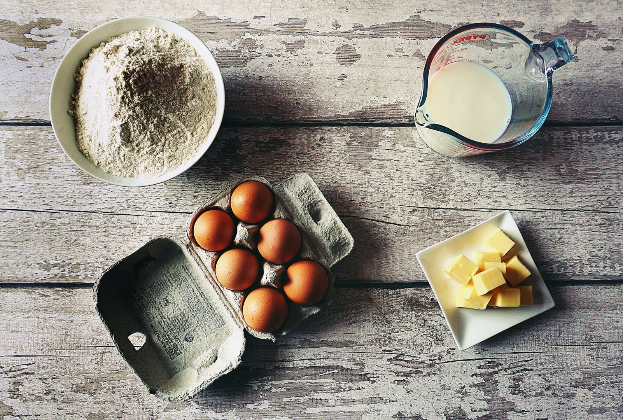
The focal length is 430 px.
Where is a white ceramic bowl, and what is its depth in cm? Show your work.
Location: (69, 88)
Edges: (52, 128), (207, 48)
Apparent size = sqrt((207 - 52)^2 + (128 - 48)^2) = 174 px
Real size: about 16.6 cm
Depth = focal length * real size / apparent size = 430 * 16.6 / 174 = 41.0 cm
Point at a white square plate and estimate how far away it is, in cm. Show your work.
Location: (448, 287)
Edges: (464, 231), (496, 333)
Apparent size = sqrt((496 - 464)^2 + (333 - 231)^2) = 107 px
Real size: about 11.1 cm
Depth = focal length * real size / apparent size = 430 * 11.1 / 107 = 44.6 cm
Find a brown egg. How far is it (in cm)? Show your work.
Location: (305, 282)
Edges: (283, 285), (328, 280)
Apparent size = sqrt((328 - 283)^2 + (285 - 280)^2) = 45 px
Real size: about 4.2 cm
Depth = focal length * real size / apparent size = 430 * 4.2 / 45 = 40.1 cm
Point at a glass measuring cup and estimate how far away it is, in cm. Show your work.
Location: (510, 68)
Edges: (421, 136), (562, 37)
Apparent size = sqrt((562 - 421)^2 + (136 - 37)^2) = 172 px
Real size: about 16.9 cm
Depth = focal length * real size / apparent size = 430 * 16.9 / 172 = 42.2 cm
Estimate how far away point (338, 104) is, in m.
0.472
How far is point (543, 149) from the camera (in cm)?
47.3
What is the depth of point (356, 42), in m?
0.473
